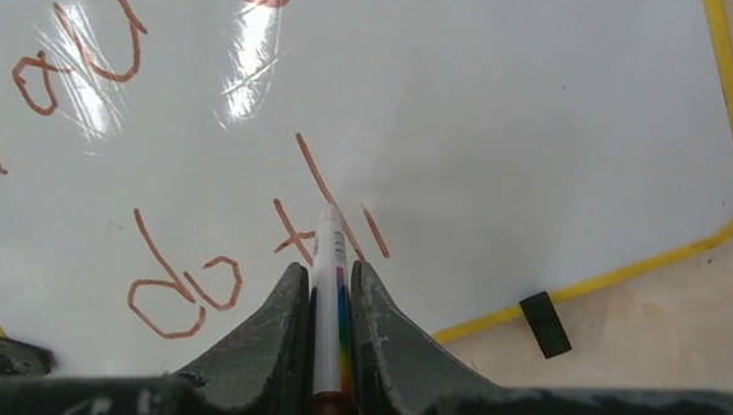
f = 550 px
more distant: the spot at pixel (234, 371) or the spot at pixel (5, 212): spot at pixel (5, 212)
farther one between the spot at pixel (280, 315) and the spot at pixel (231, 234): spot at pixel (231, 234)
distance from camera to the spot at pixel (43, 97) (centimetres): 22.2
